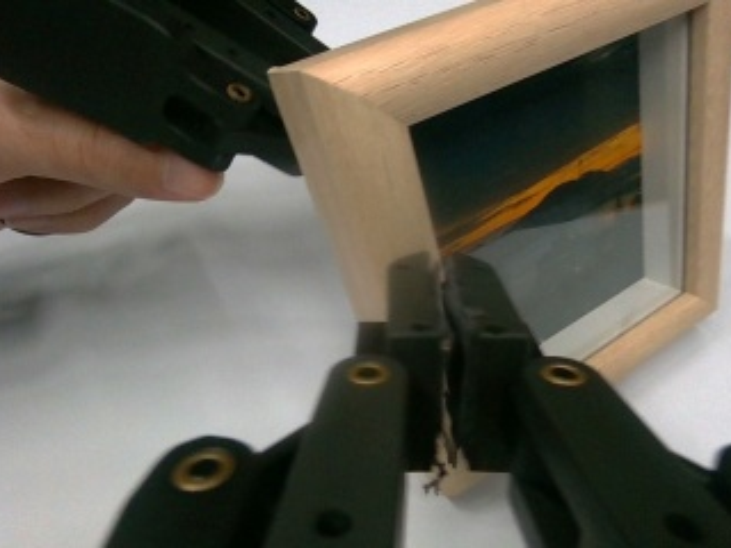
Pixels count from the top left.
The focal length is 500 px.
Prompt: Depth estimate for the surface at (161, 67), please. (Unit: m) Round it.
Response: 0.11 m

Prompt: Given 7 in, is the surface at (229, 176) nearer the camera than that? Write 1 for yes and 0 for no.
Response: 0

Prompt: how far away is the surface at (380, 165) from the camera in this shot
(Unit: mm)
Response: 92 mm

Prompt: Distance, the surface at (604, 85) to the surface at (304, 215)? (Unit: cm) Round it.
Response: 15 cm

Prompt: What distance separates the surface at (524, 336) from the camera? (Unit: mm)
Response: 73 mm

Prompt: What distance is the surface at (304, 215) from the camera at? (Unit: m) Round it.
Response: 0.24 m

